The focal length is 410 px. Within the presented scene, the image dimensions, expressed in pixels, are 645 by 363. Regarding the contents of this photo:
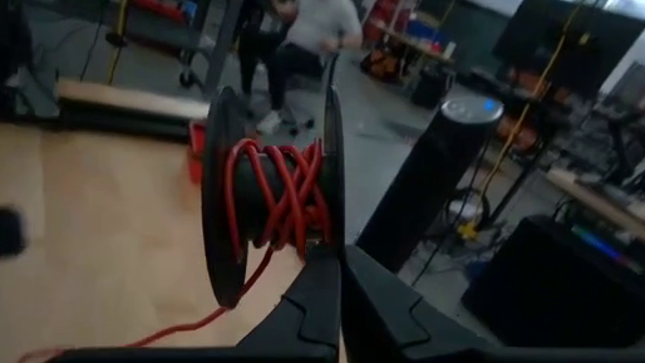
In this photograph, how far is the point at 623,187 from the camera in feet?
7.474

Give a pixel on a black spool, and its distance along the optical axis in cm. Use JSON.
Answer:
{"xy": [271, 197], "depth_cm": 11.3}

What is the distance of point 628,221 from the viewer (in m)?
1.814

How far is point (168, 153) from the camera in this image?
0.617 meters

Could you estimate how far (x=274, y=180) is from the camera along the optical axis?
11.9 centimetres

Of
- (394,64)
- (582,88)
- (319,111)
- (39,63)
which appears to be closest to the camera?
(39,63)

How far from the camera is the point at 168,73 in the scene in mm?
2908

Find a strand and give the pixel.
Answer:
(165, 333)

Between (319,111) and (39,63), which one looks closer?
(39,63)

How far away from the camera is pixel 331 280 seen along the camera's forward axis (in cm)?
7.9

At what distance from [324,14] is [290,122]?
32.58 inches

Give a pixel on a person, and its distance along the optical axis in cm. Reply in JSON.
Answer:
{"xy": [315, 21], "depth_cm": 283.2}

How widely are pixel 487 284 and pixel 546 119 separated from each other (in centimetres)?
100.3

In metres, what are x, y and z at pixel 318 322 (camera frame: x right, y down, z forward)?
(-0.001, 0.022, 0.063)

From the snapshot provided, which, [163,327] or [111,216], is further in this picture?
[111,216]

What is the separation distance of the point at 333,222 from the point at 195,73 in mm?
3111

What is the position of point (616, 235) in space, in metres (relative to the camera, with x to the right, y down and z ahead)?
(1.417, 0.262, 2.022)

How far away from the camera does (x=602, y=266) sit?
1.693 m

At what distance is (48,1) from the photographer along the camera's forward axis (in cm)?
213.3

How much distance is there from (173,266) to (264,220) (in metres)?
0.353
